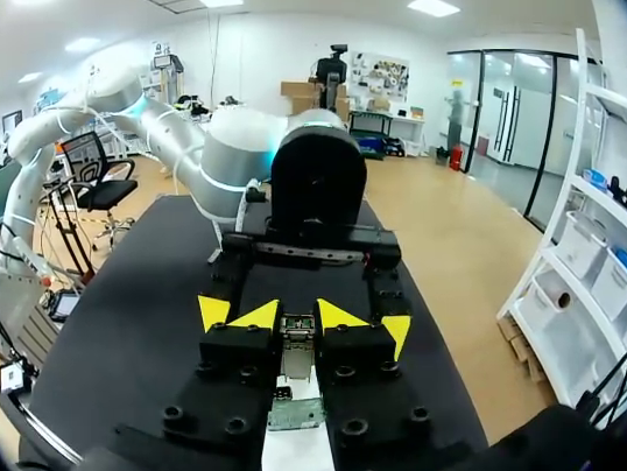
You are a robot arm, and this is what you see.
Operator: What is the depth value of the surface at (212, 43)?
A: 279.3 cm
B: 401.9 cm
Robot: A
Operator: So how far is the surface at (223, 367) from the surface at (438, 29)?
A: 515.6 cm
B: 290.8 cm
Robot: A
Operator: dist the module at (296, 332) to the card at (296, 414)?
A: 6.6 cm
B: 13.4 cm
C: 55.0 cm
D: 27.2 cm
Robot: B
